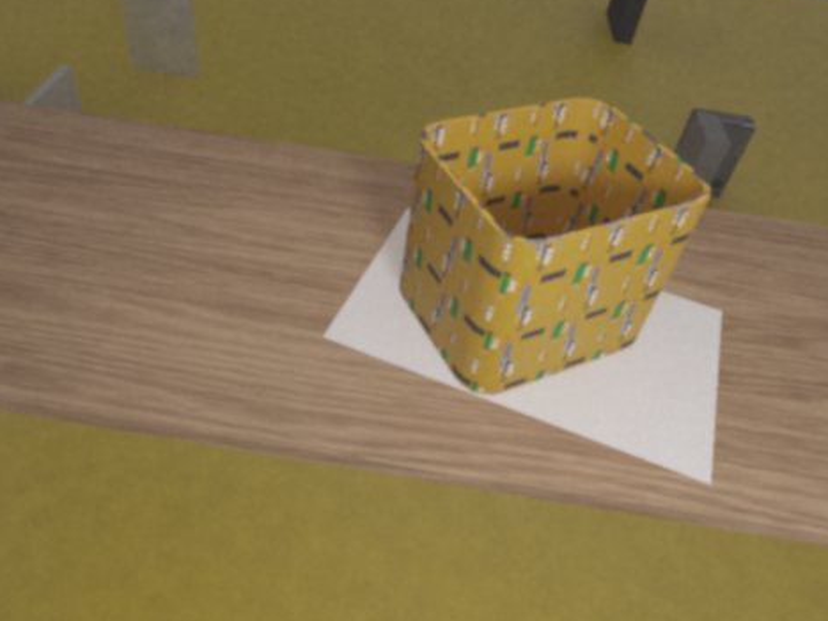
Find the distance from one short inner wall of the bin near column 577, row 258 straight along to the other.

29.7 cm

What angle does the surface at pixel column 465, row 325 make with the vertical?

0°

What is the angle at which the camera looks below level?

46°

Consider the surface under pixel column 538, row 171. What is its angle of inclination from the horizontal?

90°

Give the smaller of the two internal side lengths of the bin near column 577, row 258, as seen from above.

24.3 cm

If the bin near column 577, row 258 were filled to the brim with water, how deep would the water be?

26.1 cm

